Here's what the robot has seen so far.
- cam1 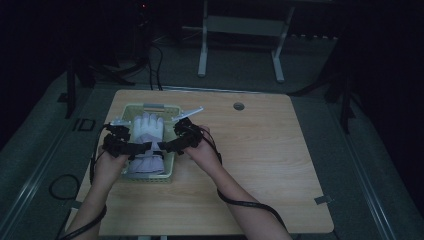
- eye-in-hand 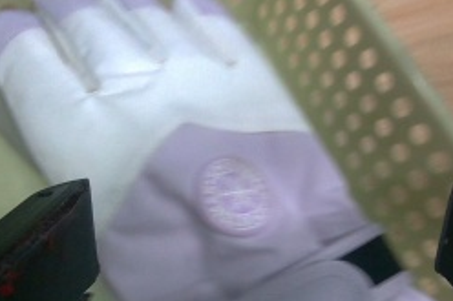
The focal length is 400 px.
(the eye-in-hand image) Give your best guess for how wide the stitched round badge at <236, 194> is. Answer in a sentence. The stitched round badge at <236, 194> is roughly 2.8 centimetres across.
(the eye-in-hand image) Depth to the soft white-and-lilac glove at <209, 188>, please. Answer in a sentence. From where the picture was taken, the soft white-and-lilac glove at <209, 188> is about 13.5 centimetres away.
